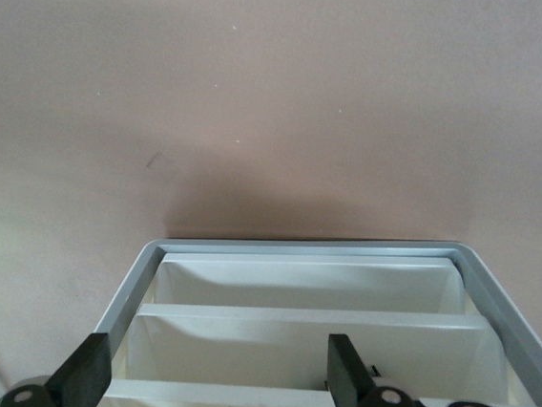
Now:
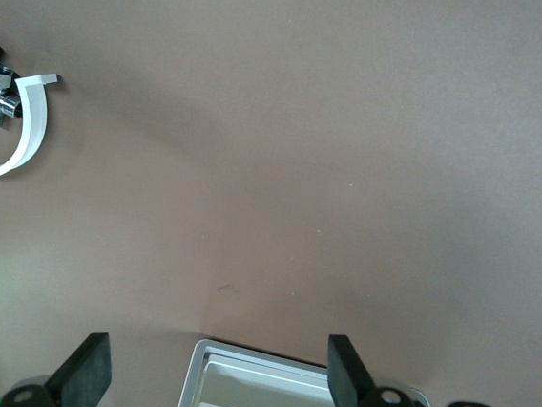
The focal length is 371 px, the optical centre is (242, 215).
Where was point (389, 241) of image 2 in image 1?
[341, 4]
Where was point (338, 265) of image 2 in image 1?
[282, 73]
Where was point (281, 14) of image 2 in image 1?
out of view
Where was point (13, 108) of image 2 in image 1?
out of view
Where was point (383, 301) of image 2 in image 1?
[365, 112]
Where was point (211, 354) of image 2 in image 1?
[166, 254]
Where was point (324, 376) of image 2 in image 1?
[319, 250]
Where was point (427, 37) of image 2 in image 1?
out of view
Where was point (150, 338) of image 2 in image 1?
[103, 257]
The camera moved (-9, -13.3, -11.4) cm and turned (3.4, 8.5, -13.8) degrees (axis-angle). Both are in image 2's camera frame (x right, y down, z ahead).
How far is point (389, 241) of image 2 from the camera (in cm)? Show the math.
In image 1: (341, 4)
Lens distortion: small
With the camera's turn undone = (341, 4) rotated by (-3.4, -8.5, 13.8) degrees = (324, 60)
Parallax in y = 60 − 241 = -181 px
Pixels from centre = 60 − 215 = -155 px
Depth = (focal length × move down − pixels from centre × move ahead) / parallax = (371 × (-13.3) − (-155) × (-11.4)) / (-181) = (-4934.3 − 1767) / (-181) = -6701.3 / (-181) = 37.0 cm
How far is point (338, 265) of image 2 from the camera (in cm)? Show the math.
In image 1: (282, 73)
Lens distortion: small
With the camera's turn undone = (282, 73) rotated by (-3.4, -8.5, 13.8) degrees = (256, 106)
Parallax in y = 106 − 265 = -159 px
Pixels from centre = 106 − 215 = -109 px
Depth = (focal length × move down − pixels from centre × move ahead) / parallax = (371 × (-13.3) − (-109) × (-11.4)) / (-159) = (-4934.3 − 1242.6) / (-159) = -6176.9 / (-159) = 38.8 cm
